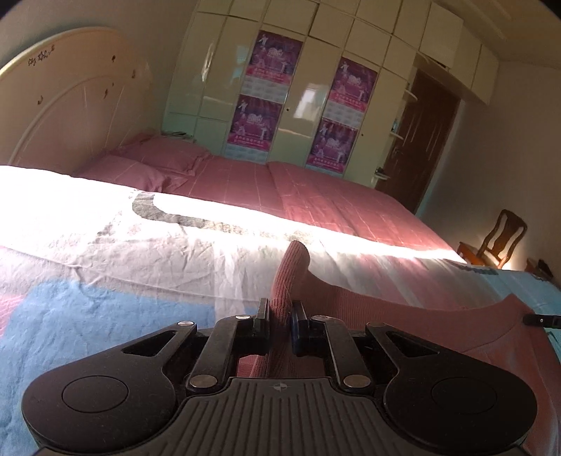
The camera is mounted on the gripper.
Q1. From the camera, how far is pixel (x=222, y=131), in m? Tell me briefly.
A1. 2.14 m or so.

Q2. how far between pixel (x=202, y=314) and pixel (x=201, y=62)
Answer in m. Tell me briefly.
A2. I get 2.34 m.

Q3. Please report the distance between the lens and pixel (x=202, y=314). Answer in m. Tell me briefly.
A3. Approximately 0.19 m.

